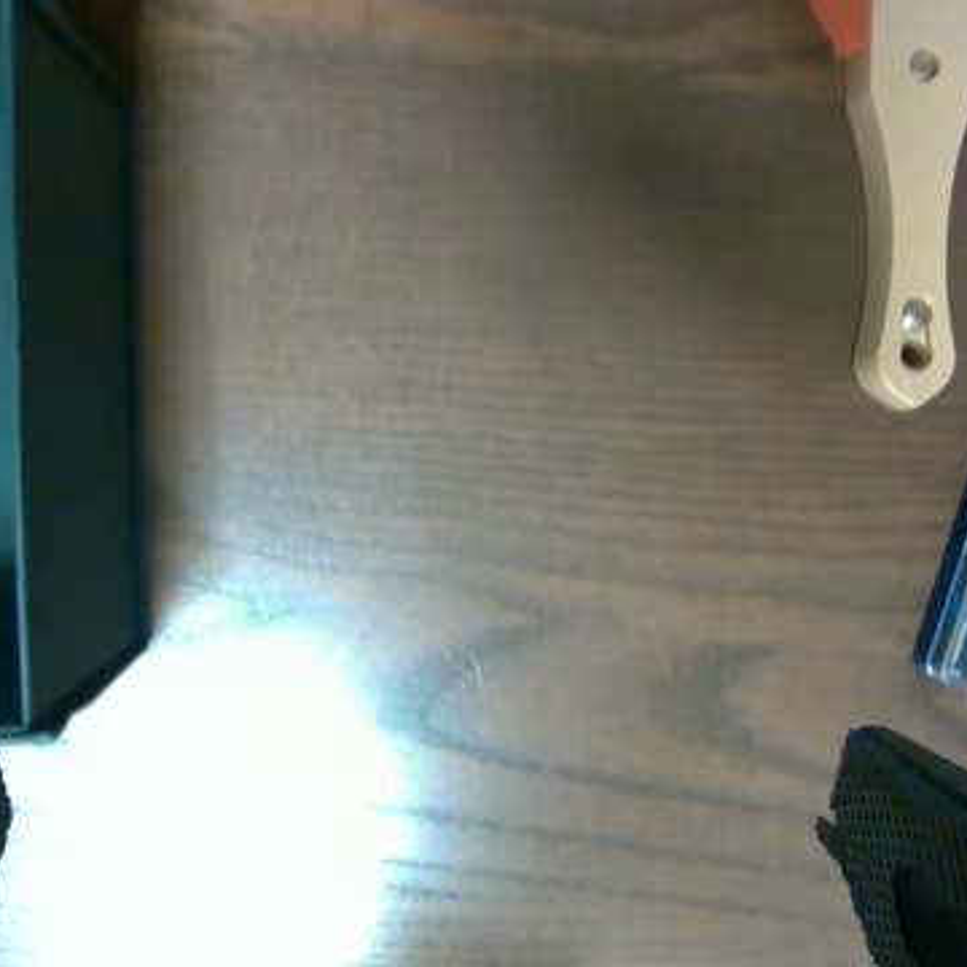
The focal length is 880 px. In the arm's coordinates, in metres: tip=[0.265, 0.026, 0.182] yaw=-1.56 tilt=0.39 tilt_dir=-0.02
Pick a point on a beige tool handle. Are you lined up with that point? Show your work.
Beige tool handle: at (917, 68)
Going straight down, the gripper lands at: (405, 564)
Error right in the picture ≈ 0.157 m
Error up in the picture ≈ 0.155 m
Picture right, in the arm's axes = (cos(yaw), sin(yaw)) = (cos(-1.56), sin(-1.56)) = (0.011, -1.000)
Picture up, in the arm's axes = (-sin(yaw), cos(yaw)) = (1.000, 0.011)
Move = error right × picture right + error up × picture up = 0.157 × (0.011, -1.000) + 0.155 × (1.000, 0.011) = (0.157, -0.155) m
Goal = tip + move = (0.265, 0.026) + (0.157, -0.155) = (0.422, -0.129) m
Length of the move = √(0.157² + (-0.155)²) = 0.221 m
Lined up (within 0.02 m)? 0.221 ≥ 0.02, so no
